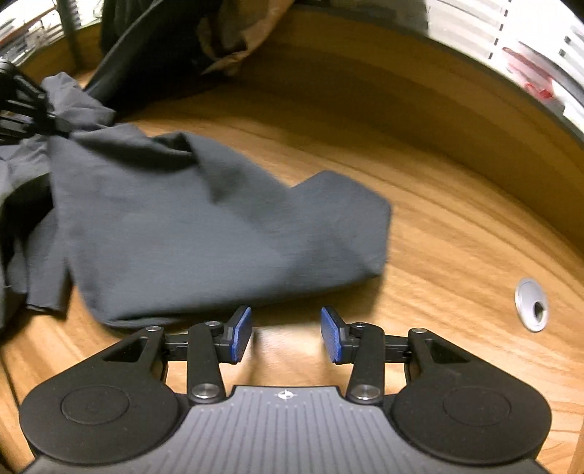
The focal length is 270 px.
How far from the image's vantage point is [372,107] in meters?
0.26

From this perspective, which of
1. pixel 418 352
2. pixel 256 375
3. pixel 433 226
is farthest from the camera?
pixel 433 226

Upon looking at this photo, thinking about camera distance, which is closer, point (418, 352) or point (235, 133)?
point (418, 352)

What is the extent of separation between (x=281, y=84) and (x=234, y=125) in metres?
0.09

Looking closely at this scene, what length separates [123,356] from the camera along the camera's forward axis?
2.77 inches

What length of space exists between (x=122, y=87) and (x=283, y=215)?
0.31 metres

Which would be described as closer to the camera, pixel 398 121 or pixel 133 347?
pixel 133 347

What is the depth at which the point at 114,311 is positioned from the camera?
0.14 m

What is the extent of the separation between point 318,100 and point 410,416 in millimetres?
327

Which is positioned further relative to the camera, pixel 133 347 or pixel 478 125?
pixel 478 125

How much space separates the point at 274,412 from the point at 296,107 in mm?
324

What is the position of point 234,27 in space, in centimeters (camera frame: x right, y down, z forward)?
(-5.9, -27.0, 25.6)

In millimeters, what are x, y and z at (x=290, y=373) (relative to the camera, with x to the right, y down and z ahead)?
(6, 83, 159)

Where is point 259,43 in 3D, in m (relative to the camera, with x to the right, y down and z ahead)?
(-0.025, -0.234, 0.254)

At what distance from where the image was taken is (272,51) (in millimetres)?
266

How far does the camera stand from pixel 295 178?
0.782 ft

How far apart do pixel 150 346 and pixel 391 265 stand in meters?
0.18

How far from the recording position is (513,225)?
0.22 metres

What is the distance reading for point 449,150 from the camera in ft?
0.81

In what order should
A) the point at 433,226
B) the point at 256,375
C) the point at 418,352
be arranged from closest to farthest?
1. the point at 418,352
2. the point at 256,375
3. the point at 433,226

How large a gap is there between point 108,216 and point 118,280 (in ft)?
0.25

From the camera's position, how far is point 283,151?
25.8 cm

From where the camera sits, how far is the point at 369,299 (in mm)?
184
